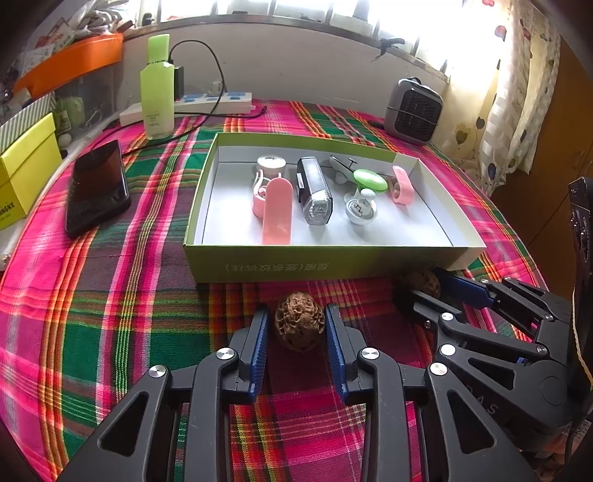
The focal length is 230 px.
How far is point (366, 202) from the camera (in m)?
0.179
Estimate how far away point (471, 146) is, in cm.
54.0
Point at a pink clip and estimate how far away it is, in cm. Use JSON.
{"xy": [400, 186], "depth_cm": 21.1}
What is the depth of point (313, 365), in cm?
11.4
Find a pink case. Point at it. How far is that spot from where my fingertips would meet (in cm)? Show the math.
Where the fingertips would meet: at (295, 311), depth ≈ 13.1 cm
Pink case: at (278, 190), depth ≈ 14.1 cm
Ahead = object depth - fingertip depth = 14.1 - 13.1 = 1.0 cm
Right of the fingertips ≈ -1.1 cm
Down from the fingertips ≈ -7.4 cm
Total distance = sqrt(ahead^2 + right^2 + down^2) = sqrt(1.0^2 + (-1.1)^2 + (-7.4)^2) = 7.5 cm
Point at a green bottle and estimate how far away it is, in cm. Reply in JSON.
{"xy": [155, 92], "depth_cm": 19.8}
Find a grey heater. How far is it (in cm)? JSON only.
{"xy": [414, 106], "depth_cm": 33.4}
